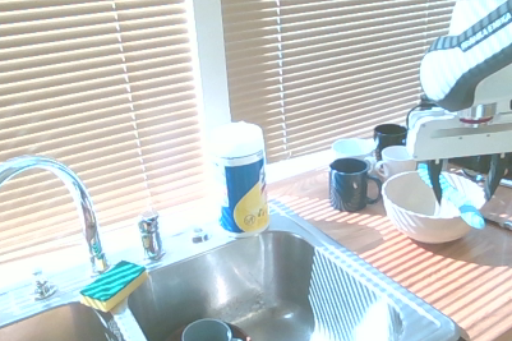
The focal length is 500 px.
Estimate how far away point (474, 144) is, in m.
0.80
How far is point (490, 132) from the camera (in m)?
0.79
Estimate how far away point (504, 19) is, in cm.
52.0
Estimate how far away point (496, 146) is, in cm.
79.9
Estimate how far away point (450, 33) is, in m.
0.73
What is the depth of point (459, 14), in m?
0.71
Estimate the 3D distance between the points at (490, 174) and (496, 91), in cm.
25.4
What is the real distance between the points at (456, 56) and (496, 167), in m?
0.31
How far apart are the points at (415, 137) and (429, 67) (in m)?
0.18
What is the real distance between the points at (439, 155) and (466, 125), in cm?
6.1
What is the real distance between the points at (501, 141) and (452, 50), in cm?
26.4
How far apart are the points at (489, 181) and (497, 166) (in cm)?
3.5
